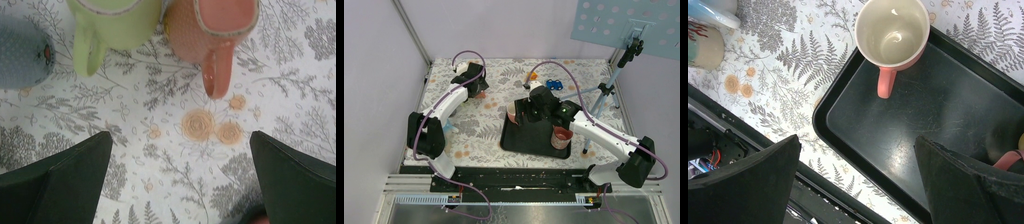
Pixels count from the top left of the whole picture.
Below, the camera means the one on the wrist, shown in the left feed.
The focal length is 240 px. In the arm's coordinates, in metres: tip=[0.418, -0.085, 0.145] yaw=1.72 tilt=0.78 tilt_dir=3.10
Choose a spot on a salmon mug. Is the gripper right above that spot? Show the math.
Salmon mug: at (219, 14)
Where the gripper would land: (162, 106)
Offset right in the image ~ 0.031 m
Offset up in the image ~ 0.079 m
Image right, in the arm's axes = (cos(yaw), sin(yaw)) = (cos(1.72), sin(1.72)) = (-0.149, 0.989)
Image up, in the arm's axes = (-sin(yaw), cos(yaw)) = (-0.989, -0.149)
Move = offset right * image right + offset up * image up = 0.031 * (-0.149, 0.989) + 0.079 * (-0.989, -0.149) = (-0.083, 0.019) m
Goal = tip + move = (0.418, -0.085) + (-0.083, 0.019) = (0.335, -0.066) m
Distance to move = sqrt((-0.083)**2 + 0.019**2) = 0.085 m
Lined up (within 0.02 m)? 0.085 >= 0.02, so no
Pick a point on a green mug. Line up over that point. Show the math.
Green mug: at (110, 0)
Where the gripper would land: (162, 106)
Offset right in the image ~ -0.045 m
Offset up in the image ~ 0.086 m
Image right, in the arm's axes = (cos(yaw), sin(yaw)) = (cos(1.72), sin(1.72)) = (-0.149, 0.989)
Image up, in the arm's axes = (-sin(yaw), cos(yaw)) = (-0.989, -0.149)
Move = offset right * image right + offset up * image up = -0.045 * (-0.149, 0.989) + 0.086 * (-0.989, -0.149) = (-0.078, -0.057) m
Goal = tip + move = (0.418, -0.085) + (-0.078, -0.057) = (0.340, -0.142) m
Distance to move = sqrt((-0.078)**2 + (-0.057)**2) = 0.097 m
Lined up before the move (within 0.02 m)? 0.097 >= 0.02, so no
